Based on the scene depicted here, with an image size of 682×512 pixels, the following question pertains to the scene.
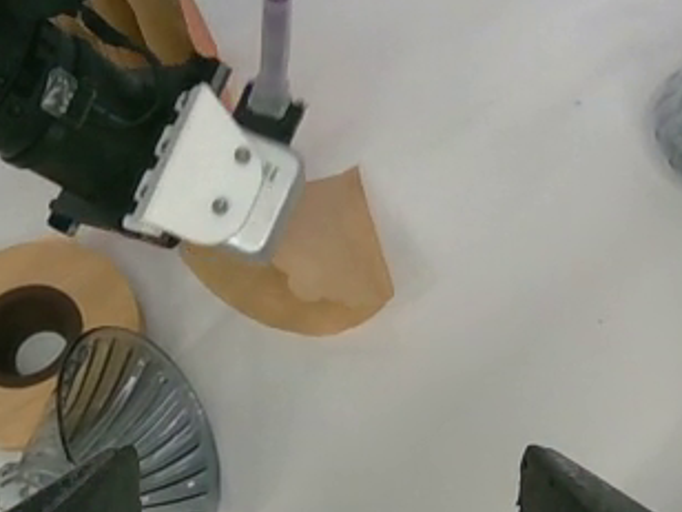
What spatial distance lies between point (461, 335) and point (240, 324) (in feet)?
0.394

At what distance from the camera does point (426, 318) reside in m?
0.467

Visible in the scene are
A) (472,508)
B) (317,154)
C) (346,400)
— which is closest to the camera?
(472,508)

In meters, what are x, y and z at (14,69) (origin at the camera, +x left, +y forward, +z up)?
(0.119, 0.324, 0.067)

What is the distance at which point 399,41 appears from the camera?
1.902ft

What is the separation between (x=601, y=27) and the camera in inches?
22.55

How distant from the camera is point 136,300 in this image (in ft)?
1.597

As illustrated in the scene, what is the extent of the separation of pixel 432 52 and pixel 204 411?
27.7 cm

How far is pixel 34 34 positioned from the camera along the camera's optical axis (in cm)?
32.9

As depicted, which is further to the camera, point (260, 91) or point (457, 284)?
point (457, 284)

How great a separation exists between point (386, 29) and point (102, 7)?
19.3 cm

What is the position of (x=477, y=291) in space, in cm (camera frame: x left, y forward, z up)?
(-7.4, 47.3, -2.0)

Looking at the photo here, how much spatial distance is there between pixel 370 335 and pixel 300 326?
38 mm

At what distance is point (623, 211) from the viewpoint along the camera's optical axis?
49.4 cm

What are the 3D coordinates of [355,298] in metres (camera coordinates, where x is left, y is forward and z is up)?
(-0.007, 0.457, -0.023)

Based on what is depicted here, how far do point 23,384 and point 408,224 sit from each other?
227 mm

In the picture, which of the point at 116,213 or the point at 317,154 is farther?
the point at 317,154

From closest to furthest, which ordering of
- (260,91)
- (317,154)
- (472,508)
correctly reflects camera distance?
(260,91), (472,508), (317,154)

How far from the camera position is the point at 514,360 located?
0.449m

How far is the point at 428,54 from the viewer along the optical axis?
57.2cm

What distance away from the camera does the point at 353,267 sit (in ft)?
1.503

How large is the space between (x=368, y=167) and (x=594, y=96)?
145 millimetres

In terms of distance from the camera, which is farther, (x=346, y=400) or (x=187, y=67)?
(x=346, y=400)
